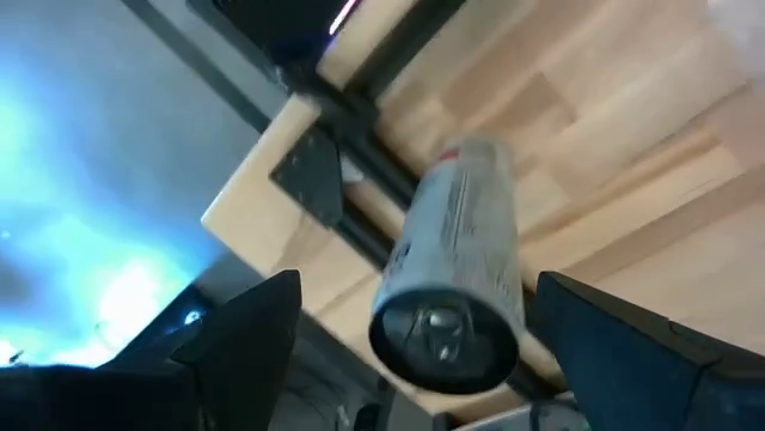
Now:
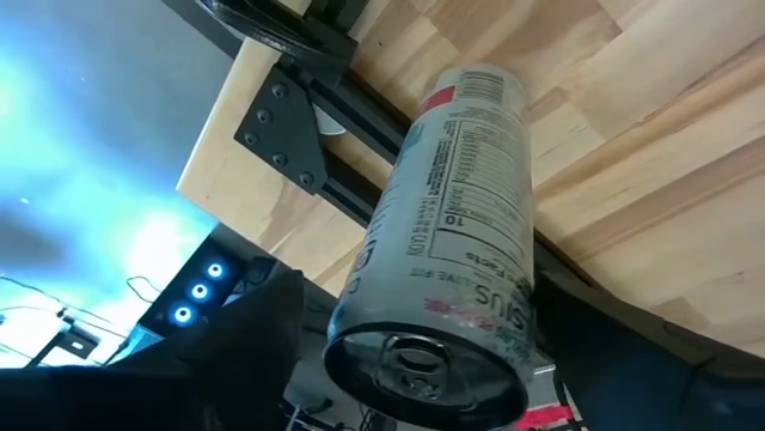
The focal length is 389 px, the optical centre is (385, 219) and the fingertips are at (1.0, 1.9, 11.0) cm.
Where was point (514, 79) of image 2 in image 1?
[500, 146]
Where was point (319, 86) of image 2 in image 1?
[348, 141]
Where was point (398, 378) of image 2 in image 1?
[423, 344]
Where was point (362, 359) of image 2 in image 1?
[397, 330]
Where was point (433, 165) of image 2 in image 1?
[449, 197]
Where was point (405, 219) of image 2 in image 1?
[434, 227]
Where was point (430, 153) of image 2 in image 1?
[446, 189]
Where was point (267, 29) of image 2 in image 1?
[313, 94]
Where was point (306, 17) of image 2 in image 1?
[345, 90]
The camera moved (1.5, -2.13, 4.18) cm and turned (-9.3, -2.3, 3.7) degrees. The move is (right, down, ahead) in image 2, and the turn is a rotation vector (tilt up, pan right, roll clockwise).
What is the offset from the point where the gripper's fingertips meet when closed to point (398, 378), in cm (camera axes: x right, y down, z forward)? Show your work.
Match in image 1: (423, 344)
Lens distortion: small
With the camera's turn undone = (423, 344) rotated by (9.3, 2.3, -3.7) degrees = (443, 275)
Shift in y = 275 - 378 = -103 px
Pixels from centre = 275 - 219 = 56 px
Depth = (focal length * move down - pixels from centre * move ahead) / shift = (389 * (-2.13) - 56 * 4.18) / (-103) = (-828.57 - 234.08) / (-103) = -1062.65 / (-103) = 10.3 cm
Right of the camera = (x - centre x) * depth / focal length = (398 - 385) * 10.3 / 389 = 0.3 cm
Down from the camera = (y - centre y) * depth / focal length = (378 - 219) * 10.3 / 389 = 4.2 cm
From the fingertips = (right, down, depth) - fingertips = (0.3, 4.2, 10.3) - (1.0, 1.9, 11.0) = (-0.7, 2.3, -0.7) cm
Between the fingers? no
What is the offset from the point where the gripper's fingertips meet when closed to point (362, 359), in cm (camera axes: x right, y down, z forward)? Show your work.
Match in image 1: (397, 330)
Lens distortion: small
With the camera's turn undone = (397, 330) rotated by (9.3, 2.3, -3.7) degrees = (417, 263)
Shift in y = 263 - 359 = -96 px
Pixels from centre = 263 - 219 = 44 px
Depth = (focal length * move down - pixels from centre * move ahead) / shift = (389 * (-2.13) - 44 * 4.18) / (-96) = (-828.57 - 183.92) / (-96) = -1012.49 / (-96) = 10.5 cm
Right of the camera = (x - centre x) * depth / focal length = (362 - 385) * 10.5 / 389 = -0.6 cm
Down from the camera = (y - centre y) * depth / focal length = (359 - 219) * 10.5 / 389 = 3.8 cm
From the fingertips = (right, down, depth) - fingertips = (-0.6, 3.8, 10.5) - (1.0, 1.9, 11.0) = (-1.6, 1.9, -0.5) cm
Between the fingers? maybe
